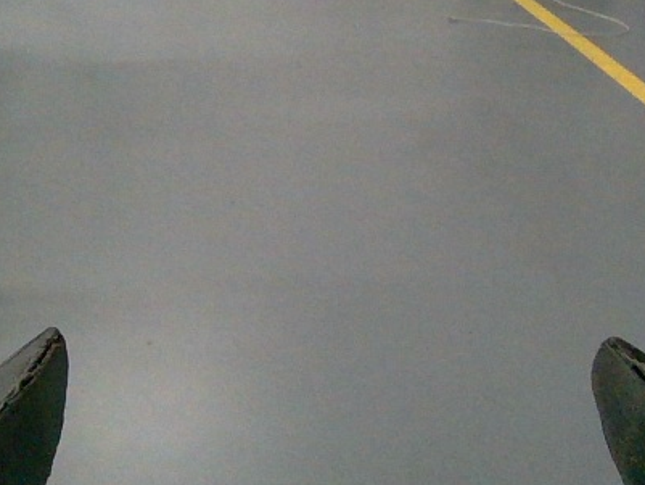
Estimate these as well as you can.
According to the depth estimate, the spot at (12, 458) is 7.9 cm from the camera.
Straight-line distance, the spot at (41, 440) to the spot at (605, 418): 8.3 cm.
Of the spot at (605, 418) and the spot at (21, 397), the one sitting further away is the spot at (605, 418).
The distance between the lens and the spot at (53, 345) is 9.1 cm.
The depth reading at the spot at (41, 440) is 8.7 cm.
